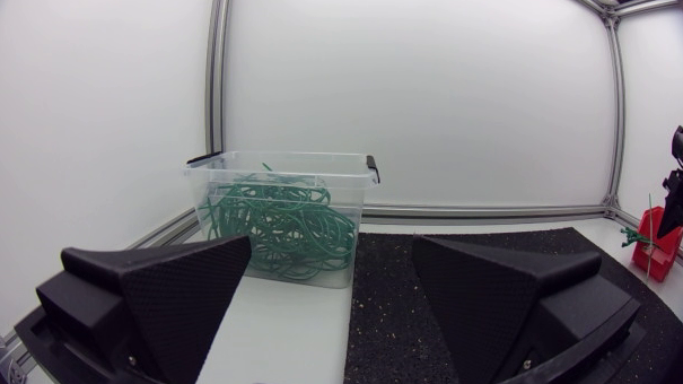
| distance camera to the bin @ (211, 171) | 31.3 cm |
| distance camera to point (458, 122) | 57.4 cm |
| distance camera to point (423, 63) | 54.2 cm |
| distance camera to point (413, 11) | 50.3 cm |
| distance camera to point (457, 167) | 60.5 cm |
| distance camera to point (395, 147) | 60.5 cm |
